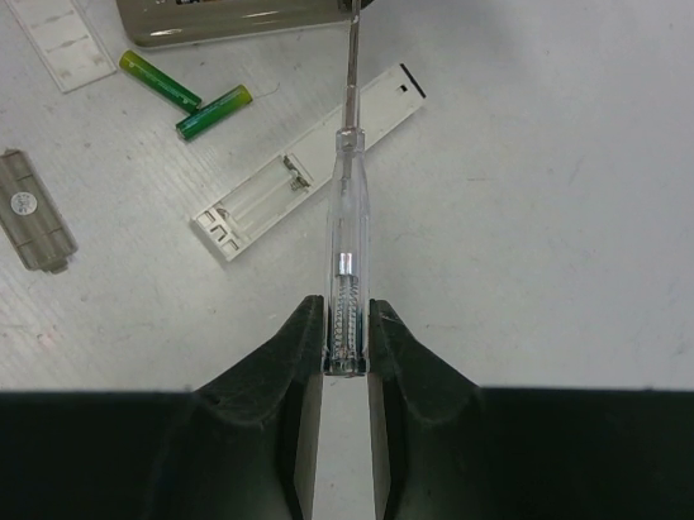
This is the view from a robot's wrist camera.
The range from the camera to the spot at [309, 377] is 89 millimeters.
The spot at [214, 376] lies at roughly 269 millimeters from the camera.
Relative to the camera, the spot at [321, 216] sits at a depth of 290 millimeters.
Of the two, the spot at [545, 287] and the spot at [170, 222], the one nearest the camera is the spot at [170, 222].
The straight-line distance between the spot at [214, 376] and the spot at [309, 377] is 196 millimeters.
